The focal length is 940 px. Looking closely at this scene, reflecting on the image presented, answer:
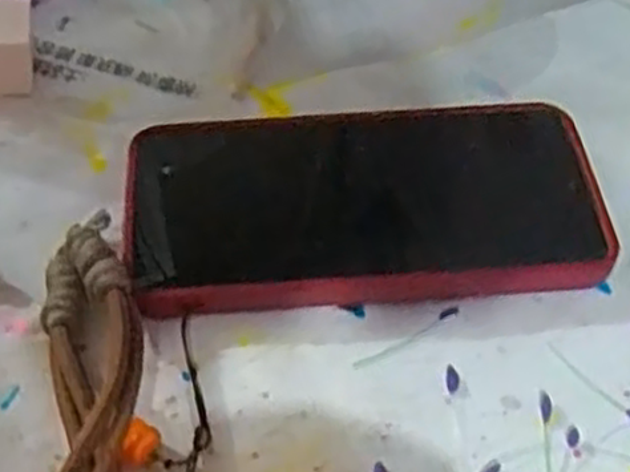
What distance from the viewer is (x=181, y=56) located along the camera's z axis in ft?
1.325

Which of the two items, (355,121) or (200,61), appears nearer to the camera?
(355,121)

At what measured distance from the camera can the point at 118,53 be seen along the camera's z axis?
406 millimetres

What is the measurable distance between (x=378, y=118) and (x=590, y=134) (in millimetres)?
83

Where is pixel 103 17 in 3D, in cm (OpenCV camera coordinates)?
(-9.6, -9.9, 41.9)

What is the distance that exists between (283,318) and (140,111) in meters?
0.121

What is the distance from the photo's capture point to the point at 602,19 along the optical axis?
42.0 cm

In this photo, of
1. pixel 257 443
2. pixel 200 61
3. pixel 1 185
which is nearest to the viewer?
pixel 257 443

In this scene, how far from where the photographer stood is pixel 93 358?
1.002 ft

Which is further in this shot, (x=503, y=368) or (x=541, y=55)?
(x=541, y=55)

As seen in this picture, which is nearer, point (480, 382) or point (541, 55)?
point (480, 382)

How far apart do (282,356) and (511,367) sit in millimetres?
73

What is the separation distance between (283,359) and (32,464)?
0.275ft

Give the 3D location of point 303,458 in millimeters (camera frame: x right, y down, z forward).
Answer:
(-3, 66, 281)

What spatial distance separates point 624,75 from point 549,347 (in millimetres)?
146

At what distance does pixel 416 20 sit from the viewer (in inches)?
16.43

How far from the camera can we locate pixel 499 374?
30.0 cm

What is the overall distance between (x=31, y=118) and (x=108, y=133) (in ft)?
0.115

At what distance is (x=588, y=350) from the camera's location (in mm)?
306

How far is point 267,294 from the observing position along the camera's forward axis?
310mm

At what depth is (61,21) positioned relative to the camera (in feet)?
1.373

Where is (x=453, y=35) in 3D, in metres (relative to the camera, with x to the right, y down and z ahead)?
(0.061, -0.088, 0.412)

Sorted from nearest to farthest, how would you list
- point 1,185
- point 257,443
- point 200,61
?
point 257,443
point 1,185
point 200,61
